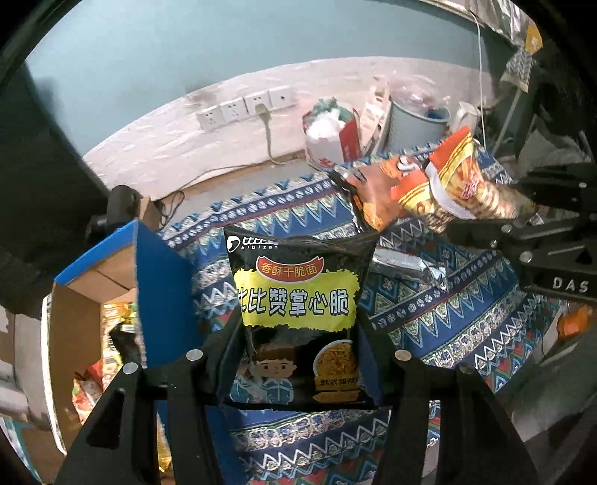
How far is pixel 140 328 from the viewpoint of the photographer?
0.468ft

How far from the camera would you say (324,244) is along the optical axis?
0.355ft

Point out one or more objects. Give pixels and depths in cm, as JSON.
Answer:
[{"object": "pale bin", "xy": [417, 123], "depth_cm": 60.6}, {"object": "blue zigzag-patterned cloth", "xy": [440, 320], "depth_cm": 23.5}]

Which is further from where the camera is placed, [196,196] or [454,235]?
[196,196]

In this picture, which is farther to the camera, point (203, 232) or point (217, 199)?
point (217, 199)

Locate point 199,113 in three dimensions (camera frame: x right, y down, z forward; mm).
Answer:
(-331, -466, 620)

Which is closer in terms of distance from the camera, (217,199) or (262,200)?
(262,200)

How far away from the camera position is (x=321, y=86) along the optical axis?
25.53 inches

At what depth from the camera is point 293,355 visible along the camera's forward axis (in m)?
0.093

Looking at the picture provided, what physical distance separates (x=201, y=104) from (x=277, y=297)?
2.538 feet

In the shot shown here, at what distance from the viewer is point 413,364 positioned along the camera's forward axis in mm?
66

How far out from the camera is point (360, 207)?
10.17 inches

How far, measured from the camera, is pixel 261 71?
0.559m

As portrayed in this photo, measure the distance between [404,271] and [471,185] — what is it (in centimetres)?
17.1

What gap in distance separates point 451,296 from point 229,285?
28.5cm

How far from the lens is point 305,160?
0.900 metres

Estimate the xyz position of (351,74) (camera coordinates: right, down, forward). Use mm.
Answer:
(192, -629, 618)

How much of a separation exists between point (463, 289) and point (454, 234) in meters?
0.189
